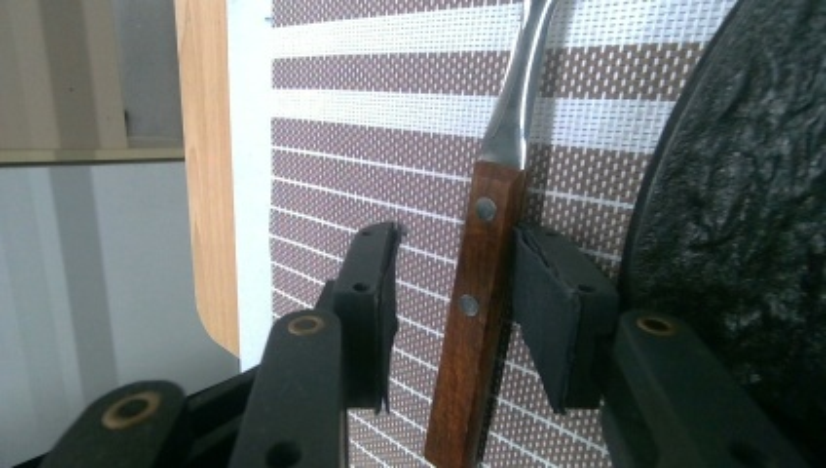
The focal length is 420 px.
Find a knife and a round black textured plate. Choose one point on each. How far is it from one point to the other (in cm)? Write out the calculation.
Knife: at (497, 182), depth ~ 9.2 cm
Round black textured plate: at (723, 258), depth ~ 7.0 cm
Offset in the image plane ~ 3.7 cm
Depth offset = 9.2 - 7.0 = 2.2 cm
Distance = sqrt(offset in the image plane**2 + depth offset**2) = sqrt(3.7**2 + 2.2**2) = 4.3 cm
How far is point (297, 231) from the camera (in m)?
0.18
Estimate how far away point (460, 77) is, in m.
0.12
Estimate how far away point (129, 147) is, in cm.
106.1
